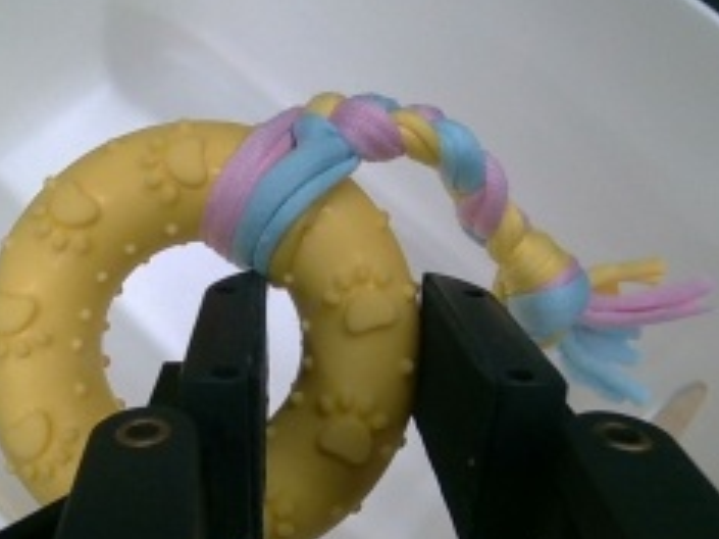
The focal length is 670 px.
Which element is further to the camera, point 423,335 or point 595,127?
point 595,127

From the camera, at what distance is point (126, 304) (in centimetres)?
25.9

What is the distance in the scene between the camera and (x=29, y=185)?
0.268 m

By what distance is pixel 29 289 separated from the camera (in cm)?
9.2

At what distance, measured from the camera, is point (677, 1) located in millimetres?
167

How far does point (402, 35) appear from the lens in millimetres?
235

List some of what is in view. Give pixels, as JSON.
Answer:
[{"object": "yellow ring toy", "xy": [105, 353]}, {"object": "braided rope", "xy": [460, 157]}]

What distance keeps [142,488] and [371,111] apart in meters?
0.063

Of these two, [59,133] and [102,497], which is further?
[59,133]

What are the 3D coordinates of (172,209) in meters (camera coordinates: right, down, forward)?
(-0.028, -0.009, 0.098)

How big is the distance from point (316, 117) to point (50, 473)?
0.064 metres

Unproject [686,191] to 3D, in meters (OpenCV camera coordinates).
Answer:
(0.091, -0.021, 0.198)

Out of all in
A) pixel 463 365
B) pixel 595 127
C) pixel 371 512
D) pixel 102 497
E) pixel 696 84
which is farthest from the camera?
pixel 371 512

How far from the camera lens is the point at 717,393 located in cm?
16.8

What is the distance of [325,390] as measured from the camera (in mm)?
95

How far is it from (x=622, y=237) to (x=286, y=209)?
0.528 feet

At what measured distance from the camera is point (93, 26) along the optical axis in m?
0.270

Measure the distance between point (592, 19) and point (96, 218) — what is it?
147 mm
